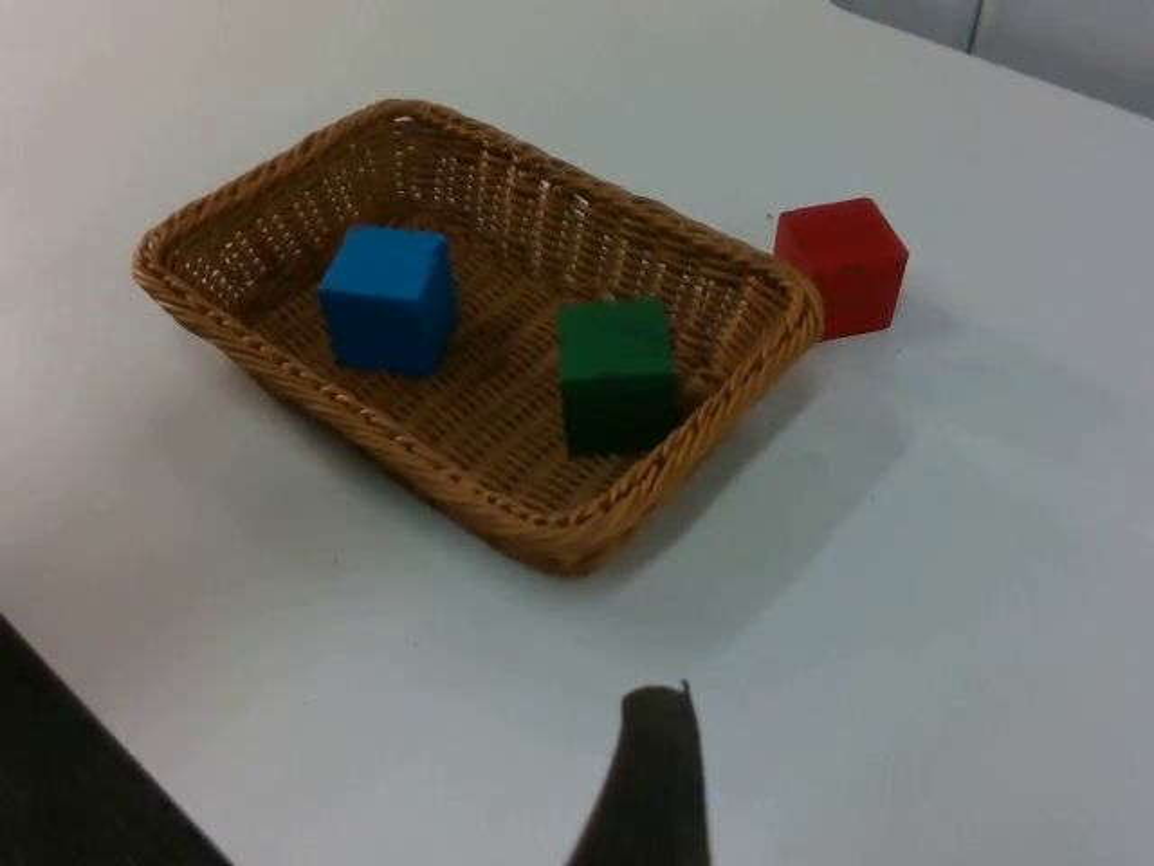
| longest extent of the green cube at (619, 377) | 2.7 inches |
| farthest of the red cube at (842, 244) and the green cube at (619, 377) | the red cube |
| direct distance the green cube at (619, 377)–the basket at (543, 235) | 5.8 inches |
